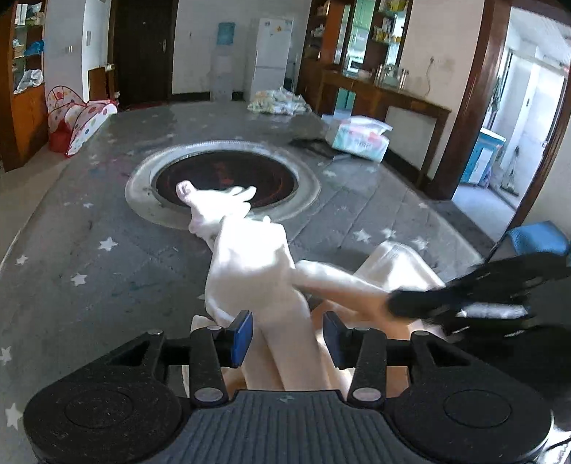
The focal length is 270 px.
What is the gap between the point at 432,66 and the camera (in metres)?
1.72

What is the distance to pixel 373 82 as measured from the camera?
170.5cm

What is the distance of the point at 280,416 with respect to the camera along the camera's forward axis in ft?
0.17

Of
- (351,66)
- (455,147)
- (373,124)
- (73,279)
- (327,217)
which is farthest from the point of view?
(351,66)

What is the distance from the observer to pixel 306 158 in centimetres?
52.3

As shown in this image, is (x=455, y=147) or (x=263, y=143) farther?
(x=455, y=147)

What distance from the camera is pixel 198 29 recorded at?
9.945 ft

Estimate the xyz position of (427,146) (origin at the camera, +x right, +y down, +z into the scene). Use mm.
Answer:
(1201, -753, 2009)

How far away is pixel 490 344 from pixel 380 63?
10.702 feet

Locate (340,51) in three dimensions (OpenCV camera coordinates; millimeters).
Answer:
(804, -2723, 3353)

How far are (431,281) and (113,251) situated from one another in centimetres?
35.2

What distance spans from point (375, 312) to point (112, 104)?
9.668ft

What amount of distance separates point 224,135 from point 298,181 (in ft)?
0.82

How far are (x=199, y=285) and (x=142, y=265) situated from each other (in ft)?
0.23

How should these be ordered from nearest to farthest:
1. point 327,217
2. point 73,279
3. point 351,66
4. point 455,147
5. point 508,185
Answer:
point 73,279, point 327,217, point 455,147, point 508,185, point 351,66

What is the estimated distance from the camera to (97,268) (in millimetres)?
237

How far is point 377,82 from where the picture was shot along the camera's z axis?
5.835 feet

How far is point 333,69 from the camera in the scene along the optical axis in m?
3.46

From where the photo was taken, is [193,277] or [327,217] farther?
[327,217]

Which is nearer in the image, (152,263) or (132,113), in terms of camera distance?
(152,263)

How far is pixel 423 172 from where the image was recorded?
206.7cm

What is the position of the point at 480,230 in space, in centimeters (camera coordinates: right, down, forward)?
(160.6, -4.0, 181.3)

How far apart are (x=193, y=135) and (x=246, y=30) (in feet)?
12.62
